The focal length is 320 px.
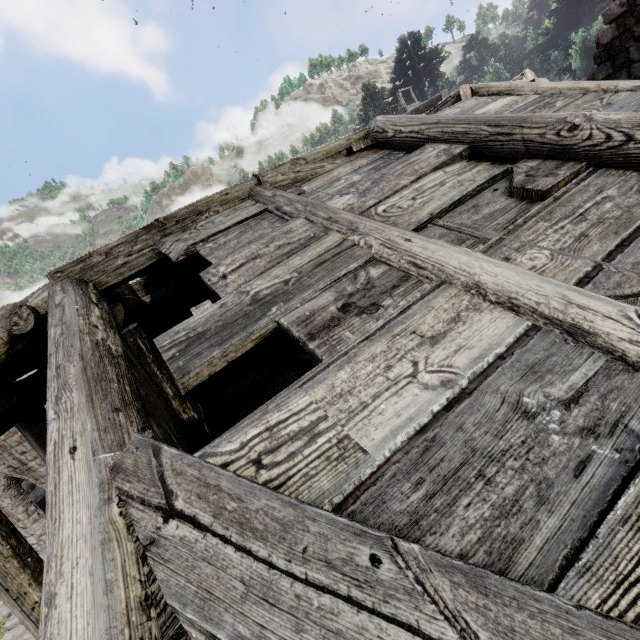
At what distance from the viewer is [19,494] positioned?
15.6 m

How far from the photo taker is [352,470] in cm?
138

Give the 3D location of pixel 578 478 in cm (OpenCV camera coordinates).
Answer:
(95, 58, 118)

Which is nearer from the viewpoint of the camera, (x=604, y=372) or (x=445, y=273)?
(x=604, y=372)

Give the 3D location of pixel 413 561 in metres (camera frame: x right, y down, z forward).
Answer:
(0.30, 0.77, 1.02)

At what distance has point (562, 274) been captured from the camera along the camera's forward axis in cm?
195

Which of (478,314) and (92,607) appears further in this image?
(478,314)

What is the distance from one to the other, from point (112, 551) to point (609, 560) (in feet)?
5.73

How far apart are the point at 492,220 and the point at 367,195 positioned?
49.1 inches

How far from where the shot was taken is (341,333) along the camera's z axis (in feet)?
6.74

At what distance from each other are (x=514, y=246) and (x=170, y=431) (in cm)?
327

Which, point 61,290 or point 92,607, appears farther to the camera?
point 61,290

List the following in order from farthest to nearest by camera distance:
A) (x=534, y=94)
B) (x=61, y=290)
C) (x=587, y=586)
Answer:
(x=534, y=94) → (x=61, y=290) → (x=587, y=586)

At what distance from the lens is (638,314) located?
1506mm

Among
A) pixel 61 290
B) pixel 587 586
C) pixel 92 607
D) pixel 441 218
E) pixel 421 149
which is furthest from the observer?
pixel 421 149

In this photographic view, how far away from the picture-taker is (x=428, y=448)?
1.38 m

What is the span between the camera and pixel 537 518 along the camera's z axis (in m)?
1.12

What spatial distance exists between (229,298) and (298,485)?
1647 millimetres

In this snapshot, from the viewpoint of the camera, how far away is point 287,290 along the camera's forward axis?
2498mm

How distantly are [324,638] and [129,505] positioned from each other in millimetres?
849

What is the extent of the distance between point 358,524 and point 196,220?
377 cm

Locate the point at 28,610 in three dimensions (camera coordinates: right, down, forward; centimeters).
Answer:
(-323, 322, 354)

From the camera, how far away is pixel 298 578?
1.00 m
